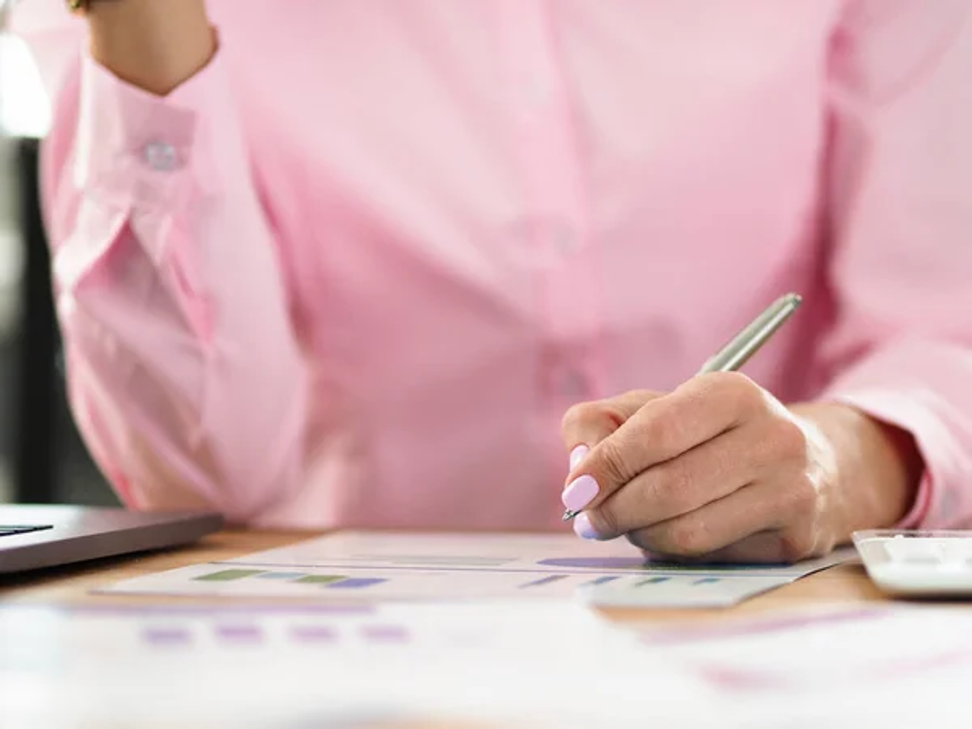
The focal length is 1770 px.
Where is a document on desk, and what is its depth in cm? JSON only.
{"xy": [468, 571], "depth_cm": 63.6}
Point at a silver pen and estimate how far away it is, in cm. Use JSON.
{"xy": [746, 344], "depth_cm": 72.9}
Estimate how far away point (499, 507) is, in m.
0.968
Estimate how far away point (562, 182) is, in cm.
94.3
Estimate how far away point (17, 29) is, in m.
0.927
